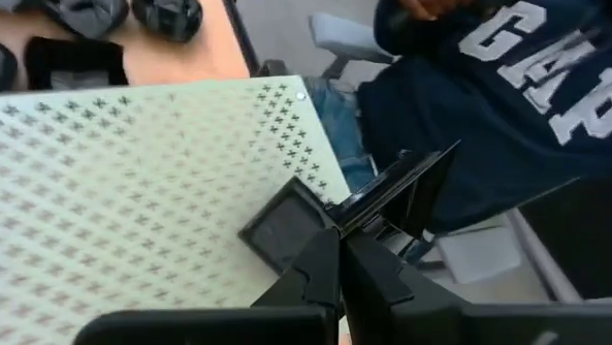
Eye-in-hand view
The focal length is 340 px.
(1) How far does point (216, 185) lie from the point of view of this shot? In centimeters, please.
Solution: ~23.8 centimeters
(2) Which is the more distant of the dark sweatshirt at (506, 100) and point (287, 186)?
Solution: the dark sweatshirt at (506, 100)
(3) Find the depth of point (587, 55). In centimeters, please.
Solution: ~51.4 centimeters
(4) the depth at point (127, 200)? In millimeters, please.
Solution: ~210 millimeters
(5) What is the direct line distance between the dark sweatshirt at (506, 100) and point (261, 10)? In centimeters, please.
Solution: ~136.2 centimeters
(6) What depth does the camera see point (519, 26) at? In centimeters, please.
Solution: ~54.2 centimeters
